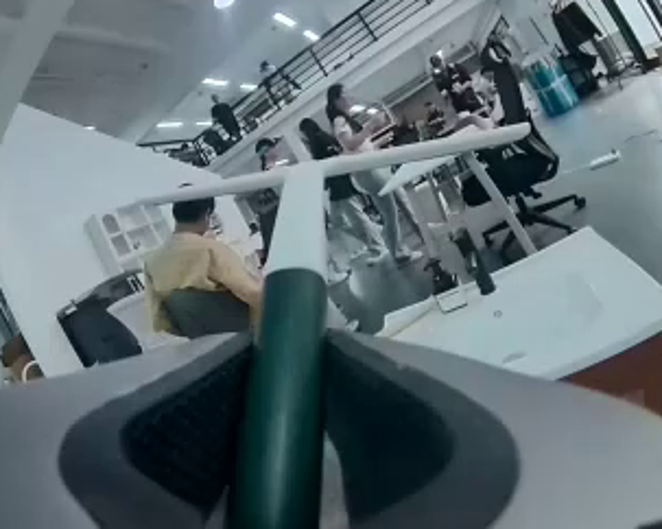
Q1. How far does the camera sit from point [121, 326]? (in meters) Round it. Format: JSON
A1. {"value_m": 2.1}

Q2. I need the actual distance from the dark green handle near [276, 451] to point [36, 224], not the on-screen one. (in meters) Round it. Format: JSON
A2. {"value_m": 3.4}

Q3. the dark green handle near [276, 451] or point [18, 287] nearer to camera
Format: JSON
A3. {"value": "dark green handle near [276, 451]"}

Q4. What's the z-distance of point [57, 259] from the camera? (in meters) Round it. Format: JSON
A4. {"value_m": 2.4}

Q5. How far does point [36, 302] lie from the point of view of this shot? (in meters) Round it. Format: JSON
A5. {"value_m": 2.1}

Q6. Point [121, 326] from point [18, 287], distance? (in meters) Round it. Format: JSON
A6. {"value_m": 0.9}

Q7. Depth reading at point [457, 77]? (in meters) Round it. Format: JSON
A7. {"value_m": 4.1}

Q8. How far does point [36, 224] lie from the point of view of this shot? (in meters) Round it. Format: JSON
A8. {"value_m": 2.3}

